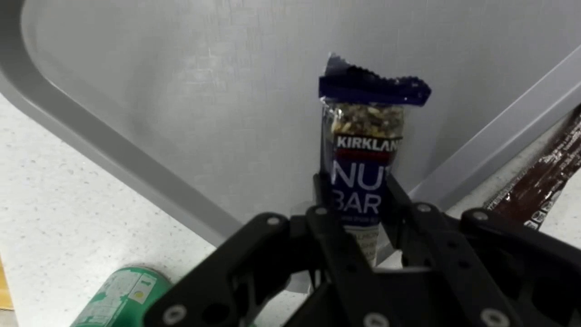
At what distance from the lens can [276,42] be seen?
0.20 metres

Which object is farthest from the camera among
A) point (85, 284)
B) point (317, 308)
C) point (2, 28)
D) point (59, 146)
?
point (85, 284)

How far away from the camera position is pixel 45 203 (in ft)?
0.83

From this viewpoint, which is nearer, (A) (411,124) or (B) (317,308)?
(B) (317,308)

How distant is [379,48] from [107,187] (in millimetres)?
216

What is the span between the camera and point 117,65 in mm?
210

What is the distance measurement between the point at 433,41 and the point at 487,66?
0.04 metres

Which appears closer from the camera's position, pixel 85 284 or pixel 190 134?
pixel 190 134

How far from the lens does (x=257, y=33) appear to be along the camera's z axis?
0.20m

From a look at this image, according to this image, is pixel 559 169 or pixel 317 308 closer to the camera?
pixel 317 308

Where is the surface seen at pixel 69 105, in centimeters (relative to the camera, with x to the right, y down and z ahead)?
(-14.7, -3.6, 21.7)

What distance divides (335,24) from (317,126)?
0.210ft

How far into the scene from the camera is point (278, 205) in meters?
0.25

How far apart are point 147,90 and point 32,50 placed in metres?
0.07

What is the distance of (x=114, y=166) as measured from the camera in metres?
0.22

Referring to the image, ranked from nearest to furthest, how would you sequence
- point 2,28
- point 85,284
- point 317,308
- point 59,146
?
point 317,308 → point 2,28 → point 59,146 → point 85,284

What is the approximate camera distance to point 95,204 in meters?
0.25

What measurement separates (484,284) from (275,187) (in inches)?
6.81

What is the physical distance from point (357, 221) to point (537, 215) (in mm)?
144

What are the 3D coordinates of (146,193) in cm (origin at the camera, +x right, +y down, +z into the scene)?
(-10.1, 2.3, 22.8)

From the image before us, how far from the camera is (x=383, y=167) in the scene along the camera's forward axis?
142mm

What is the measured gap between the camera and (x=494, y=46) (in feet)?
0.66

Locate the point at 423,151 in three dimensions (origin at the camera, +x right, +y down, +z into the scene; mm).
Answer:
(89, -6, 228)
